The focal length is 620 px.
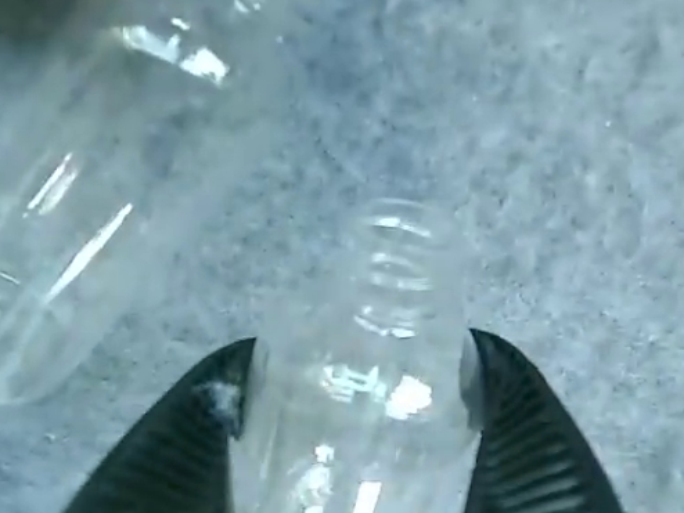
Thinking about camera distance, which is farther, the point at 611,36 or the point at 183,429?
the point at 611,36

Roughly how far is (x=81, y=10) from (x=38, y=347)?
0.286ft

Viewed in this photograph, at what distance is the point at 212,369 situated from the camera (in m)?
0.110

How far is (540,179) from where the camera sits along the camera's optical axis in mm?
143

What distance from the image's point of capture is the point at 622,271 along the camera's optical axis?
150mm

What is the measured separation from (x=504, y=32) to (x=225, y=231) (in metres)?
0.079

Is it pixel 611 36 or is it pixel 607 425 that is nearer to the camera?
pixel 611 36

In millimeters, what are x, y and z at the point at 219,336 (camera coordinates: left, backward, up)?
(32, -165, -21)

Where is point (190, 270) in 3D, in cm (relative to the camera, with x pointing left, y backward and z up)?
(3.8, -15.8, -0.3)

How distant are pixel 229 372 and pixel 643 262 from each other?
0.103 meters

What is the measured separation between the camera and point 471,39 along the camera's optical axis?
13.2 cm

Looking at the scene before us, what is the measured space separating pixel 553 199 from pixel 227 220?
0.078 meters

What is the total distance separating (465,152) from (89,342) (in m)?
0.108

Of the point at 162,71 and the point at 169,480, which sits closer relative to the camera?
the point at 169,480

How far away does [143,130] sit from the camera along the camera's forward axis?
14.5cm

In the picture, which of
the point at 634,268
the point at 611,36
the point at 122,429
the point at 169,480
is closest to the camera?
the point at 169,480

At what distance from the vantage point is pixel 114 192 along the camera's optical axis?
0.497 ft

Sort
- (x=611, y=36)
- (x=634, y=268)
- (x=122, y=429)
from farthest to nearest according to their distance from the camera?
(x=122, y=429) → (x=634, y=268) → (x=611, y=36)

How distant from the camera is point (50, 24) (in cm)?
13.7

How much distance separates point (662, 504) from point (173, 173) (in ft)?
0.536

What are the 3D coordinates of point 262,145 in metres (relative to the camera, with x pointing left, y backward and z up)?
(0.018, -0.144, 0.026)

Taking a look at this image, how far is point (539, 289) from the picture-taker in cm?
15.4

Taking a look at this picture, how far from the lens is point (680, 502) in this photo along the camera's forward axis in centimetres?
17.7
